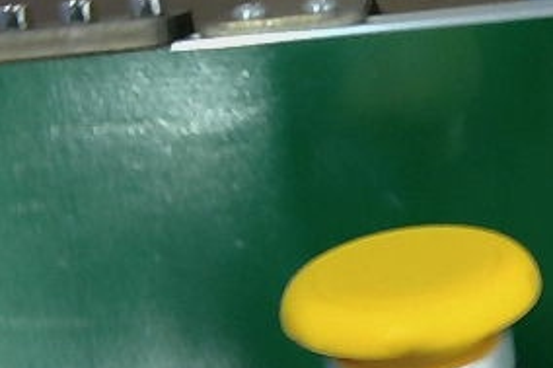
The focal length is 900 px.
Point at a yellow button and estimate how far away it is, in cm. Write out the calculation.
Position in the image: (404, 300)
Edge pixels: (283, 322), (541, 279)
Span in the image = √((541 − 283)² + (322 − 279)²) = 262 px
True span ≈ 4.5 cm
Distance = focal length × true span ÷ span in the image = 900 × 4.5 ÷ 262 = 15.5 cm
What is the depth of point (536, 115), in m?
0.18
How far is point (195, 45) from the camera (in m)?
0.18
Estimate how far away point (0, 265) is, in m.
0.19
